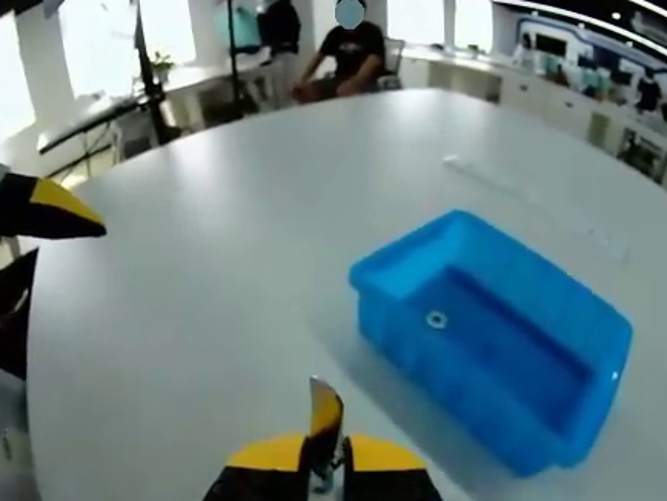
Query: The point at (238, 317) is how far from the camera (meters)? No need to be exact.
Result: 0.24 m.
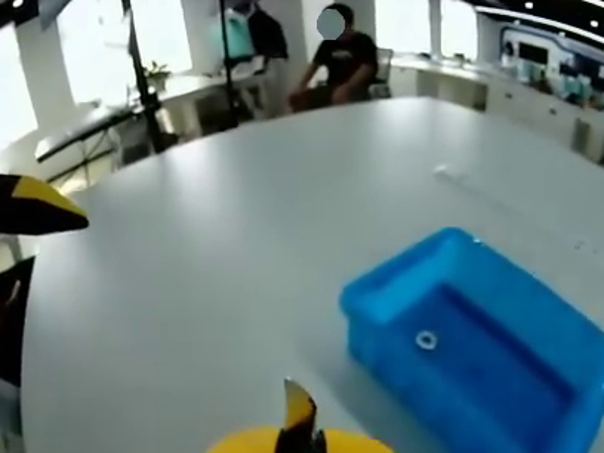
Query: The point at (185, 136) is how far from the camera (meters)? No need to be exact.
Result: 2.61 m.
